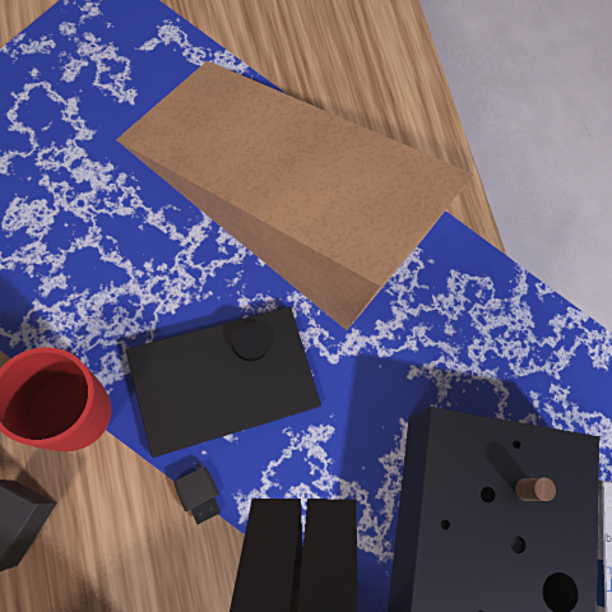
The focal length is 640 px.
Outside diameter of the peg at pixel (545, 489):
12 millimeters
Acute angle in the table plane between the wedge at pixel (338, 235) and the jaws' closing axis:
38 degrees
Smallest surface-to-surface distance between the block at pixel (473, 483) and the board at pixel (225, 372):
56 millimeters
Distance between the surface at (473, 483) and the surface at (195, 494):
151 millimeters
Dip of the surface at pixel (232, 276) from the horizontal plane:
0 degrees
